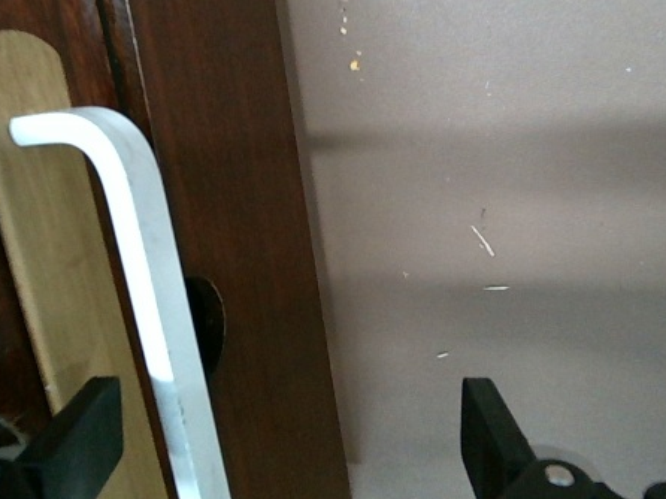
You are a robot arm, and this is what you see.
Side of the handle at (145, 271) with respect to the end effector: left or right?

Left

